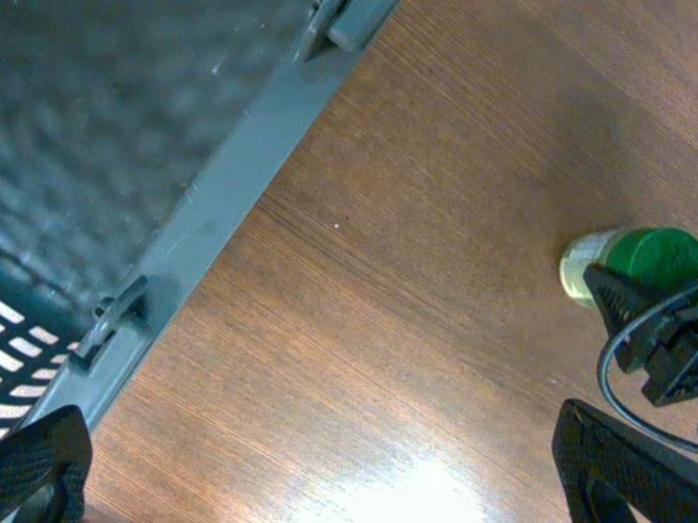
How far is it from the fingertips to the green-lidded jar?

34.3 cm

